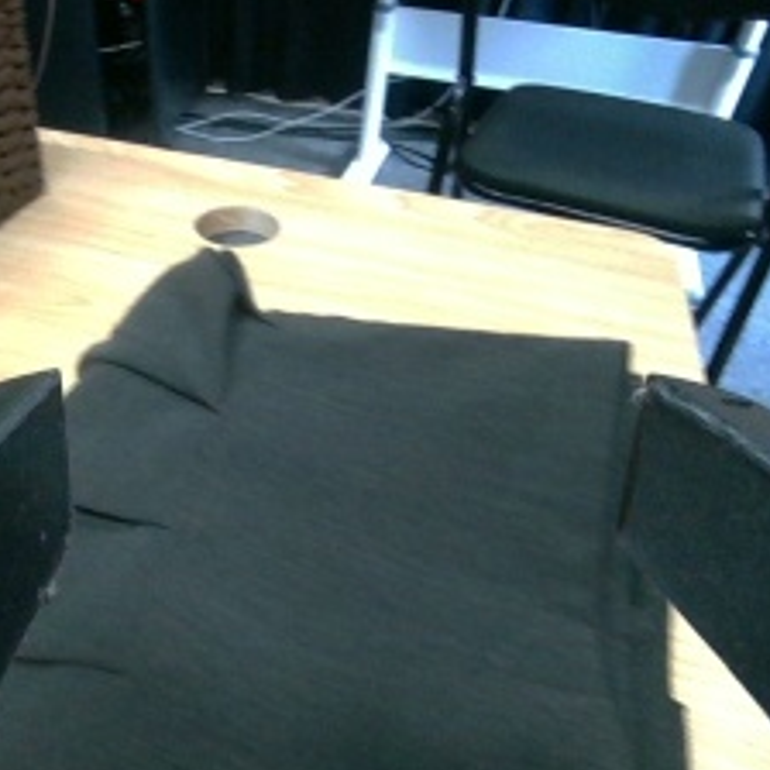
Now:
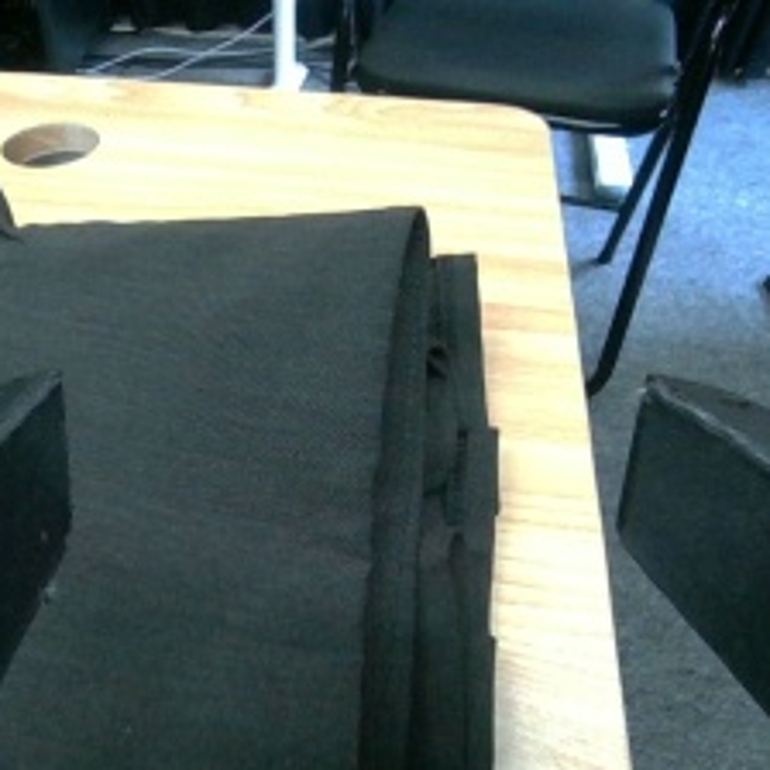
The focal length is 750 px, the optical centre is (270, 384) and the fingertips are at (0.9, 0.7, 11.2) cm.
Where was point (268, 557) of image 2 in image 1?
[513, 615]
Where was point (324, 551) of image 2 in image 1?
[560, 616]
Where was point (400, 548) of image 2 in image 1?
[617, 620]
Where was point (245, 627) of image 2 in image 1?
[508, 668]
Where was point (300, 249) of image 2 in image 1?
[525, 364]
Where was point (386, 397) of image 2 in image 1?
[606, 496]
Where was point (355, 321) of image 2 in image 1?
[579, 431]
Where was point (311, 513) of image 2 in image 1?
[545, 583]
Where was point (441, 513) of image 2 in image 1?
[625, 595]
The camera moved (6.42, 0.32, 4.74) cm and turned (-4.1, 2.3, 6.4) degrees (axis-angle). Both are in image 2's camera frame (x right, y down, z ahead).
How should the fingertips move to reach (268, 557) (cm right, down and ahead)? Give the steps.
Match in image 1: (513, 615)
Lens distortion: small
With the camera's turn undone = (513, 615) rotated by (4.1, -2.3, -6.4) degrees = (497, 529)
Parallax in x = 497 − 268 = 229 px
Pixels from centre = 497 − 270 = 227 px
Depth = (focal length × move right − pixels from centre × move ahead) ÷ parallax = (750 × 6.42 − 227 × 4.74) ÷ 229 = (4815 − 1075.98) ÷ 229 = 3739.02 ÷ 229 = 16.3 cm
Right of the camera = (x − centre x) × depth ÷ focal length = (268 − 270) × 16.3 ÷ 750 = 0.0 cm
Down from the camera = (y − centre y) × depth ÷ focal length = (557 − 384) × 16.3 ÷ 750 = 3.8 cm
From the fingertips = (right, down, depth) − fingertips = (0.0, 3.8, 16.3) − (0.9, 0.7, 11.2) = (-0.9, 3.1, 5.1) cm
Between the fingers? no
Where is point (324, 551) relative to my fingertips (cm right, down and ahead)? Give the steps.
Match in image 1: (560, 616)
Lens distortion: small
With the camera's turn undone = (560, 616) rotated by (4.1, -2.3, -6.4) degrees = (541, 525)
Parallax in x = 541 − 324 = 217 px
Pixels from centre = 541 − 270 = 271 px
Depth = (focal length × move right − pixels from centre × move ahead) ÷ parallax = (750 × 6.42 − 271 × 4.74) ÷ 217 = (4815 − 1284.54) ÷ 217 = 3530.46 ÷ 217 = 16.3 cm
Right of the camera = (x − centre x) × depth ÷ focal length = (324 − 270) × 16.3 ÷ 750 = 1.2 cm
Down from the camera = (y − centre y) × depth ÷ focal length = (551 − 384) × 16.3 ÷ 750 = 3.6 cm
From the fingertips = (right, down, depth) − fingertips = (1.2, 3.6, 16.3) − (0.9, 0.7, 11.2) = (0.3, 2.9, 5.1) cm
Between the fingers? no
